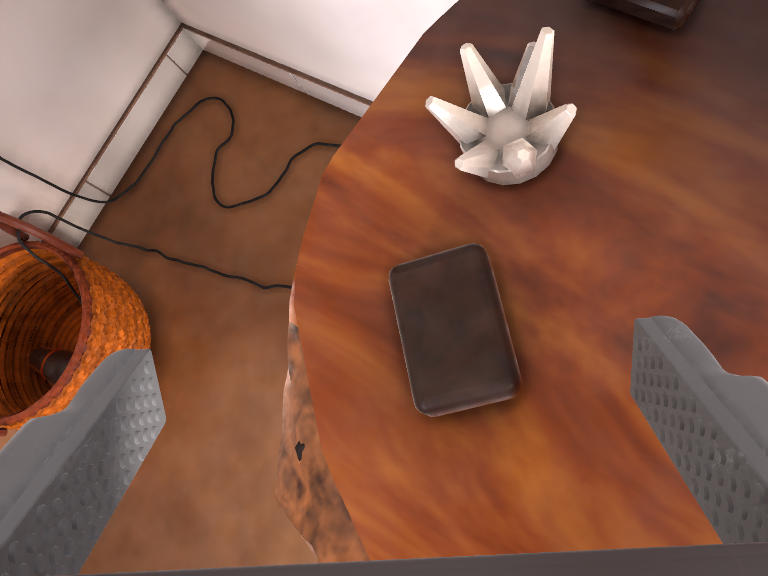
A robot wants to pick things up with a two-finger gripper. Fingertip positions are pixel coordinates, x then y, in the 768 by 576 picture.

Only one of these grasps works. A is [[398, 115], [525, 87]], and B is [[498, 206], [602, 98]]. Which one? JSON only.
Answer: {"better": "B", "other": "finger_hits_object"}

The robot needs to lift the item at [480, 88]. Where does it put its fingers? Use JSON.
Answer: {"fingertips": [[452, 90], [567, 158]]}

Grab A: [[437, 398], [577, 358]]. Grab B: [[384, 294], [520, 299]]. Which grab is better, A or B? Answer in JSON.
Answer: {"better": "B", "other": "finger_hits_object"}

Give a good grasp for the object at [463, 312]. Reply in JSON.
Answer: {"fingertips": [[392, 351], [526, 315]]}

